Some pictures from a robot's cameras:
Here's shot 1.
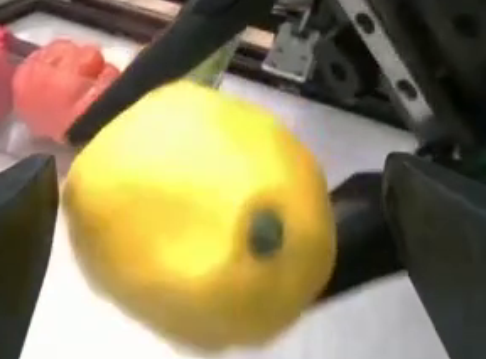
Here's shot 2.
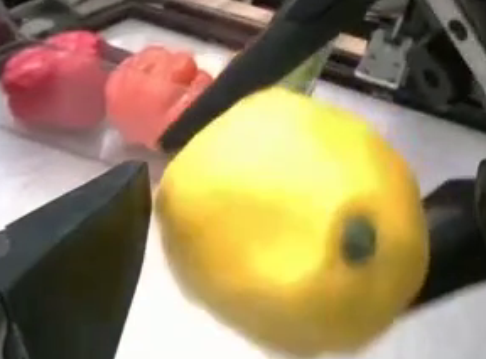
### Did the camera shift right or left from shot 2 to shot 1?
Right.

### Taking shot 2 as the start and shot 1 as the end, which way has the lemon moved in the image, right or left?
Left.

